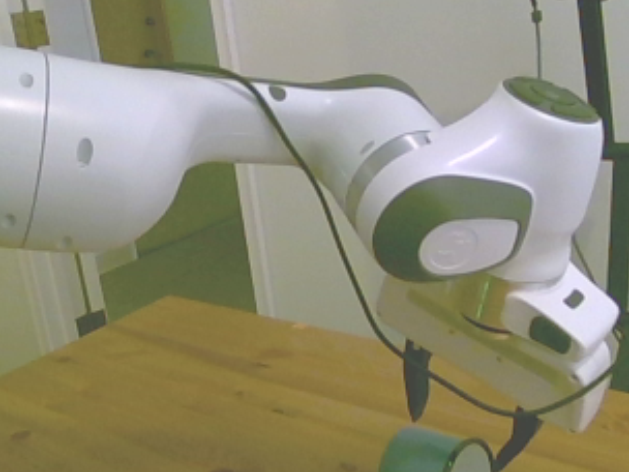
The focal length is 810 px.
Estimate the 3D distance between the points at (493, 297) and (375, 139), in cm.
14.9
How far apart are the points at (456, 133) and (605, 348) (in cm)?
21.1
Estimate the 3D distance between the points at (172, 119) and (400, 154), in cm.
16.3
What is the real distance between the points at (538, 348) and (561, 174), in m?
0.14
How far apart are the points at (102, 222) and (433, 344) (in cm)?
35.9
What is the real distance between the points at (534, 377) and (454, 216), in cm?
19.5
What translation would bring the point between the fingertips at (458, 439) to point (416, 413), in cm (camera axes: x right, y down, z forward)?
-3.6, -2.2, 0.9
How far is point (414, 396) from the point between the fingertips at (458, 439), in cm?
5.5
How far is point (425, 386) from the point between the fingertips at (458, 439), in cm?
6.0
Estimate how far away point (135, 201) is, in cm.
42.5
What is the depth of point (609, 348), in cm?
60.7
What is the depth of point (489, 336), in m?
0.65
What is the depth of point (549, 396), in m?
0.62
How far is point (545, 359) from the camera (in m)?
0.62
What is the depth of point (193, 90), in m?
0.50
